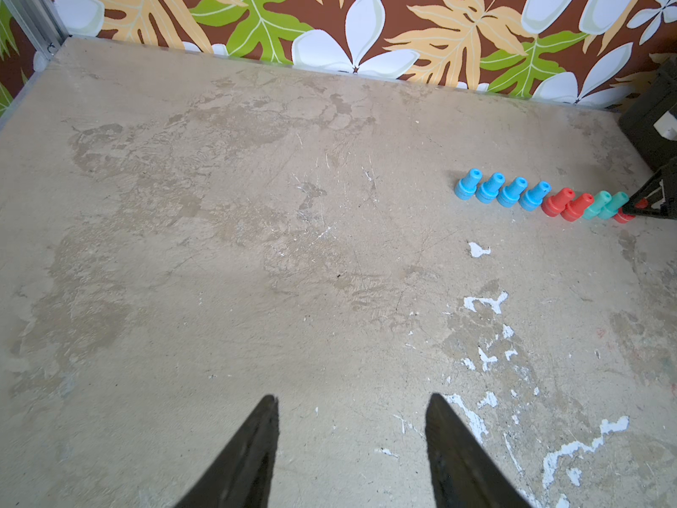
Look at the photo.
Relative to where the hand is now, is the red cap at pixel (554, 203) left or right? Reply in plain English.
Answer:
To grasp the red cap at pixel (554, 203), the jaws have to slide right.
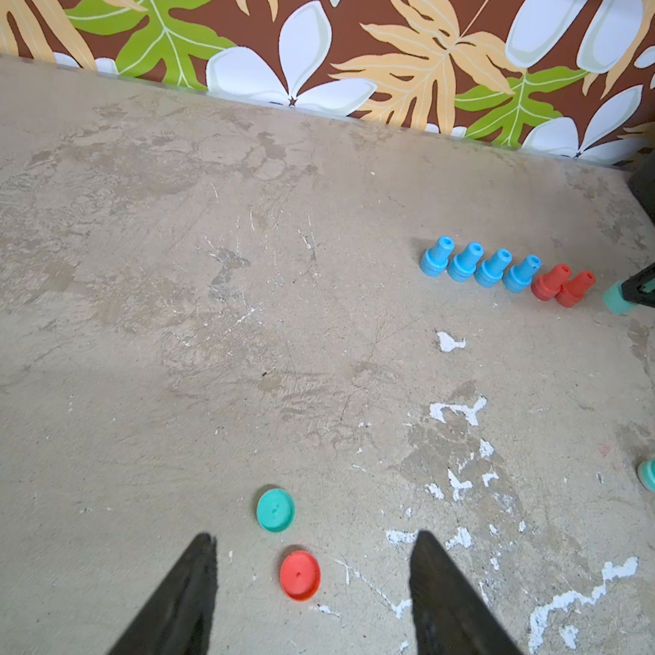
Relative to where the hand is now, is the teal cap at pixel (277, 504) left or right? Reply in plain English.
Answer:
To grasp the teal cap at pixel (277, 504), the jaws have to slide left.
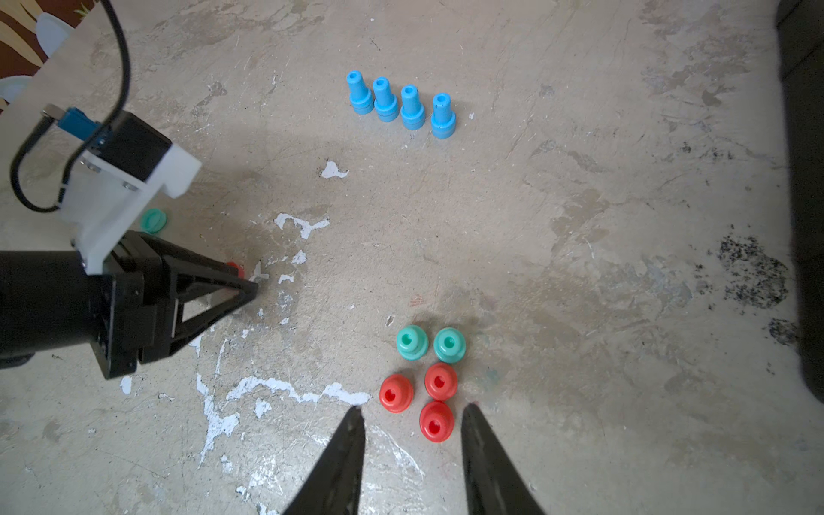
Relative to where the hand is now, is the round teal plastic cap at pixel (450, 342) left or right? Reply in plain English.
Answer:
To grasp the round teal plastic cap at pixel (450, 342), the jaws have to slide right.
